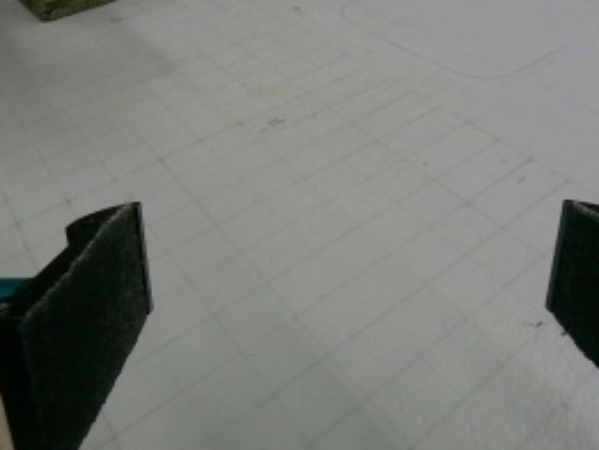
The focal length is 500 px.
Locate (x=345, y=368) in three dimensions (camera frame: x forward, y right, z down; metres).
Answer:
(0.171, 0.016, 0.049)

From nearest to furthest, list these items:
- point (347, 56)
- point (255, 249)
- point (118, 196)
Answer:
point (255, 249), point (118, 196), point (347, 56)

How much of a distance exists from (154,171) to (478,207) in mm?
154

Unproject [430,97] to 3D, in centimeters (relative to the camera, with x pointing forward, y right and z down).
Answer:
(27.9, 7.4, -7.2)

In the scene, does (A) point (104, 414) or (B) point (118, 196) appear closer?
(A) point (104, 414)

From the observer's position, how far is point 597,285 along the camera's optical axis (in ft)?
0.291

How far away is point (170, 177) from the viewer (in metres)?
0.241

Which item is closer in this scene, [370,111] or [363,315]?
[363,315]

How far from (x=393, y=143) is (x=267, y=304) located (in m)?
0.112

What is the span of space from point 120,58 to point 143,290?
27.3 centimetres

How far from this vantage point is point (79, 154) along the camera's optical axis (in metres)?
0.257

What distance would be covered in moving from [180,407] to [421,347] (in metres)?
0.084

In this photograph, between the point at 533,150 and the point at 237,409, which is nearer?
the point at 237,409

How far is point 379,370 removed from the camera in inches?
6.68

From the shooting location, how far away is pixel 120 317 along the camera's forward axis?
0.088 m

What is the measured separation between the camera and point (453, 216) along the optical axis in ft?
0.712

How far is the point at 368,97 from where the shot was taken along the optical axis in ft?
0.924

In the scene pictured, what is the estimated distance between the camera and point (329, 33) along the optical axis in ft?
1.110

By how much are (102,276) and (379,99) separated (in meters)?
0.226

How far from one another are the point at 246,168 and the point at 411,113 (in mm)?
96

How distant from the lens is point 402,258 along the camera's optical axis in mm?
202

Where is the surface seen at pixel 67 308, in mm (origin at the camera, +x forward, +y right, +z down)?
(71, -33, 12)

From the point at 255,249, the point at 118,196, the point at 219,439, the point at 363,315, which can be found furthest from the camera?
the point at 118,196
